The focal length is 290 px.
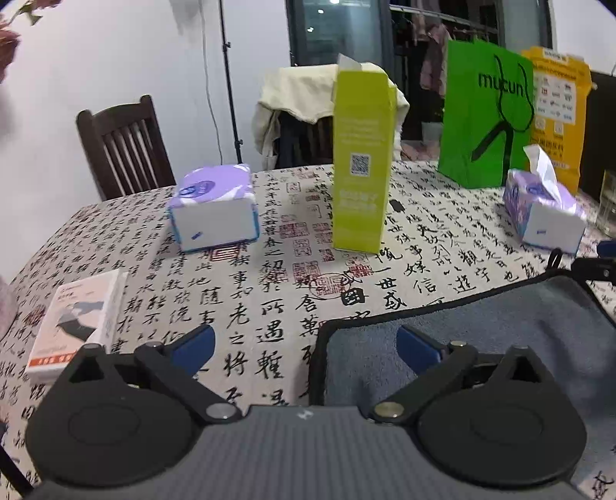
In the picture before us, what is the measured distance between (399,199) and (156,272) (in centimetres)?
34.6

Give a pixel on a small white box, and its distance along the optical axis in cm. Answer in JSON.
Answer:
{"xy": [73, 323], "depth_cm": 20.0}

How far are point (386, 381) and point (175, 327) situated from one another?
0.18m

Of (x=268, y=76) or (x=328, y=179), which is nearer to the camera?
(x=328, y=179)

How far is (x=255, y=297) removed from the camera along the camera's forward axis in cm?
25.6

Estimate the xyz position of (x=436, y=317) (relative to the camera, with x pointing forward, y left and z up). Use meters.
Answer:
(0.207, -0.102, -0.048)

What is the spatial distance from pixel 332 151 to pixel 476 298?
1146 millimetres

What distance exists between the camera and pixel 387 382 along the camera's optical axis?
0.16 meters

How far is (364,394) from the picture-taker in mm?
159

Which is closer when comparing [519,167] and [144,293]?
[144,293]

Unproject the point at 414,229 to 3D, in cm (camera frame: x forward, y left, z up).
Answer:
(33.6, -13.3, 3.2)

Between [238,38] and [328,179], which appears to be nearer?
[328,179]

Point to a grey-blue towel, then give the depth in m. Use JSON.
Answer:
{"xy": [500, 327], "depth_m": 0.186}

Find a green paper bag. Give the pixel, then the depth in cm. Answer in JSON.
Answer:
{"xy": [485, 112], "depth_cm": 37.0}

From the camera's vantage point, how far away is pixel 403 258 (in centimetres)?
28.9

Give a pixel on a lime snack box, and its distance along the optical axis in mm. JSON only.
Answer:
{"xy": [362, 162], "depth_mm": 245}

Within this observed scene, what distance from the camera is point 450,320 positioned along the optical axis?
201 millimetres

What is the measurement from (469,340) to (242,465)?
7.64 inches

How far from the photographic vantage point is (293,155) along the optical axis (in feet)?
3.94

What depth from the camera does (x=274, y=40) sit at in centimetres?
134.6

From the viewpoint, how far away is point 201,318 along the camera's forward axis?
236mm
